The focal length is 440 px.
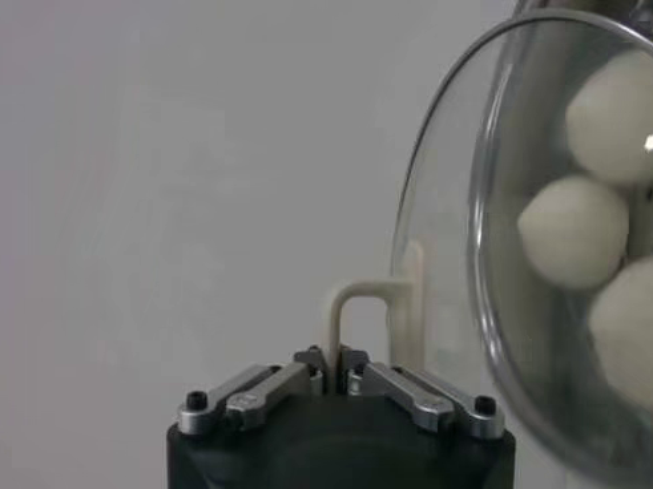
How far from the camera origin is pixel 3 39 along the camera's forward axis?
0.51 m

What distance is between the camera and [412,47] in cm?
53.9

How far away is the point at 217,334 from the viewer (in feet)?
1.72

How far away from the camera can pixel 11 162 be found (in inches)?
20.04

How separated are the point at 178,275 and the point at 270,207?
0.457 feet

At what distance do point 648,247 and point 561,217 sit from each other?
0.05 m

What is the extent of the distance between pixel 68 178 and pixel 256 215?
0.752 feet

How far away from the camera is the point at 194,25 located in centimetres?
53.1

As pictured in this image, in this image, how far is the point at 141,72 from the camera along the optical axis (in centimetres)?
52.4

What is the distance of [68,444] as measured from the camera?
0.50m

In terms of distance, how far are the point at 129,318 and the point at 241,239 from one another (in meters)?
0.16

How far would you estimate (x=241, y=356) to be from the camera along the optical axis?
523 mm

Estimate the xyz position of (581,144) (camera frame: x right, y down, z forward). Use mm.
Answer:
(152, -60, 264)

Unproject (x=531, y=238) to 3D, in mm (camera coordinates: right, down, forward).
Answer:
(139, -4, 301)
